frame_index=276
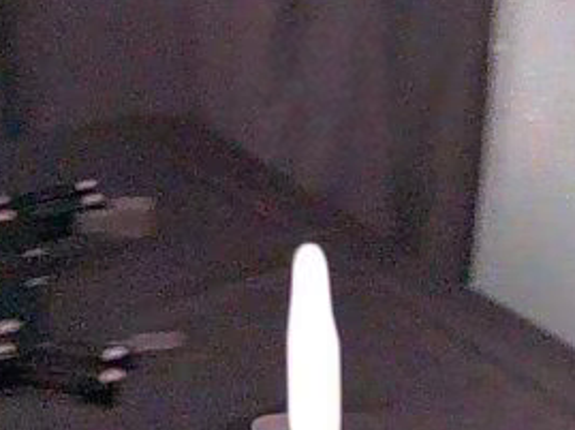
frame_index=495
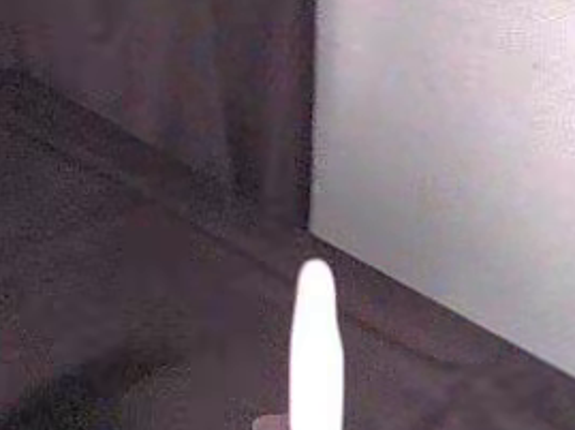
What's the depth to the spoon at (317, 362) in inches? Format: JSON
{"result_in": 6.1}
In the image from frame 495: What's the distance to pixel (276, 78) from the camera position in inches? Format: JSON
{"result_in": 35.3}
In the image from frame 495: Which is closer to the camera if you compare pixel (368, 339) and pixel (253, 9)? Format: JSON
{"result": "pixel (368, 339)"}
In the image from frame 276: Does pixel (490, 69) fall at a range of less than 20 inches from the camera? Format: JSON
{"result": false}
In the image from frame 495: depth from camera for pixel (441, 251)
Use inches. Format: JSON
{"result_in": 35.7}
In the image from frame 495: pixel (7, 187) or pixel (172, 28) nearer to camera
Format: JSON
{"result": "pixel (7, 187)"}
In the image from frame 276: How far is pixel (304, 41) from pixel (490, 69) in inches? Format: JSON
{"result_in": 7.7}
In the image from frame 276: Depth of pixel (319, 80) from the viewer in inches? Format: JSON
{"result_in": 34.6}
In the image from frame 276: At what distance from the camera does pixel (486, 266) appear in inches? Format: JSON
{"result_in": 38.5}
